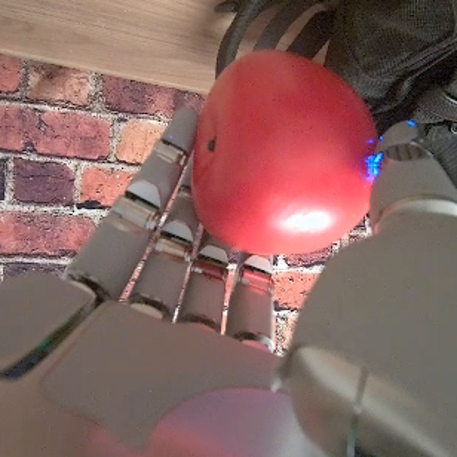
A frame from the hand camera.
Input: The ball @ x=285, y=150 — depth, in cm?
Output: 10.6 centimeters.
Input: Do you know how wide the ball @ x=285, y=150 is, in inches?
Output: 2.4 inches.
